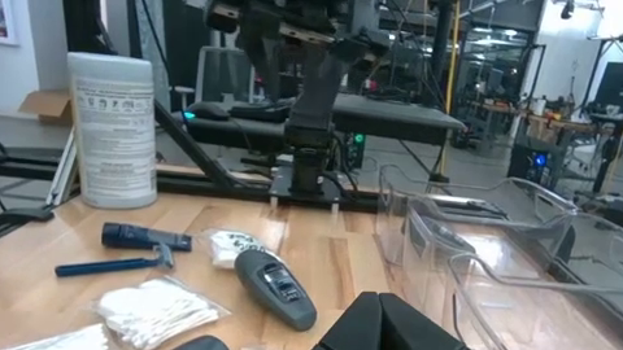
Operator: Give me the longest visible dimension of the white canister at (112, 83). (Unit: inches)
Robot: about 8.2 in
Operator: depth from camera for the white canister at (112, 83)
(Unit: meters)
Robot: about 0.559 m
